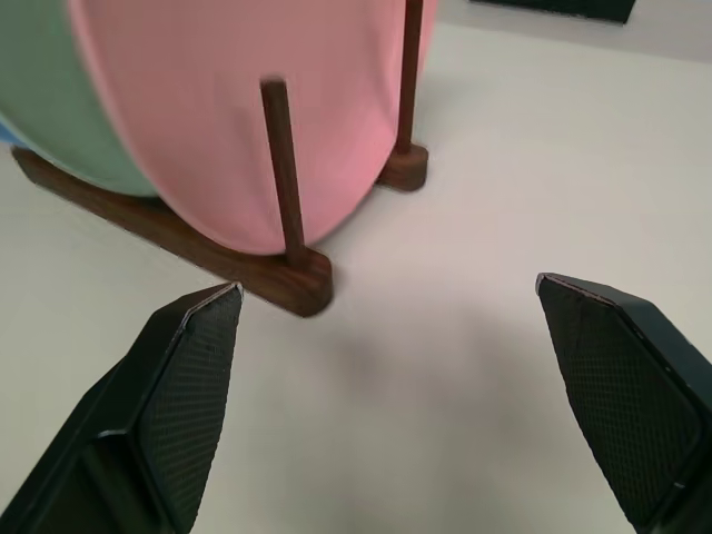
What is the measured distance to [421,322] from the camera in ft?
0.602

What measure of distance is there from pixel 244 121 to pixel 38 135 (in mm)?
78

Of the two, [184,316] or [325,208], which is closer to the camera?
[184,316]

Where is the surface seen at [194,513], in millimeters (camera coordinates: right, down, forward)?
(-26, 40, 72)

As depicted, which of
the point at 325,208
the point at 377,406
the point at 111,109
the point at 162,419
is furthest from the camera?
the point at 325,208

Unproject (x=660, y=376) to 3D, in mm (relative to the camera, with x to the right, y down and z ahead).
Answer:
(45, 16, 63)

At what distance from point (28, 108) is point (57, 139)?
0.51 inches

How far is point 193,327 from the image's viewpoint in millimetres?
74

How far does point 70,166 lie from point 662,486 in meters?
0.209

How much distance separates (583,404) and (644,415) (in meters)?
0.017

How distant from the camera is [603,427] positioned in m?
0.076

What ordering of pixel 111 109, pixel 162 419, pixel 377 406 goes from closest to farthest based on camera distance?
pixel 162 419
pixel 111 109
pixel 377 406

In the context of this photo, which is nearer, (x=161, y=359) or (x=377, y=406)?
(x=161, y=359)

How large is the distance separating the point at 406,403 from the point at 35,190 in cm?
25.6

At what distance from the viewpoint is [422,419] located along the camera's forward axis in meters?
0.155

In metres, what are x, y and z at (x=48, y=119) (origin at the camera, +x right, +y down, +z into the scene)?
(-0.105, -0.052, 0.151)

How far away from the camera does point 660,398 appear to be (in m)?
0.063

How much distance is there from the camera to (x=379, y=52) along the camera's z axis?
0.235m

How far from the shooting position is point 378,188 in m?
0.250

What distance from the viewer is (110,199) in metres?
0.232

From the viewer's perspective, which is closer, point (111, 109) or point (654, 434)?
point (654, 434)

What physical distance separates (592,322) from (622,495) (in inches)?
1.13

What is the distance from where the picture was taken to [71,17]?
3.62 inches
